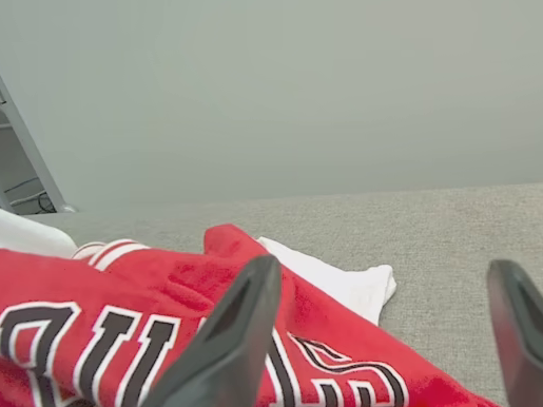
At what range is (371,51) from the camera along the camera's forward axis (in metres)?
0.607

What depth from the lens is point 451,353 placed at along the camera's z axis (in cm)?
24.8

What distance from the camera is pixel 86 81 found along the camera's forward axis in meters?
0.784

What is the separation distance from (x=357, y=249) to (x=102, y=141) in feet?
1.891

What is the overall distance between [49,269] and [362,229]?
22.7 centimetres

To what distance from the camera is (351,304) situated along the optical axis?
0.292m

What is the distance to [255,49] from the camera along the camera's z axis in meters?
0.661

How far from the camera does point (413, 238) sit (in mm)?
354

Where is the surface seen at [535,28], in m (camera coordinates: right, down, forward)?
(0.285, -0.191, 0.527)

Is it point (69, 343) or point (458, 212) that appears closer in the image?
point (69, 343)

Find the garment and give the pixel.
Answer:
(167, 354)

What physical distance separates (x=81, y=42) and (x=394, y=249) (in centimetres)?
58.0

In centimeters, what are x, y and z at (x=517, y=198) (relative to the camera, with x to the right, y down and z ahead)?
(19.4, -0.4, 38.4)

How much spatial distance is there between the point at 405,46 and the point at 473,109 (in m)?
0.111

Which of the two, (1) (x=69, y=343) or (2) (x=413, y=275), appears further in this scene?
(2) (x=413, y=275)

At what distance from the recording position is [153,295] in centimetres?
21.3

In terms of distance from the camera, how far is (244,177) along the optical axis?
77.0 cm

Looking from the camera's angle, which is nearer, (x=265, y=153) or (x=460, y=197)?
(x=460, y=197)
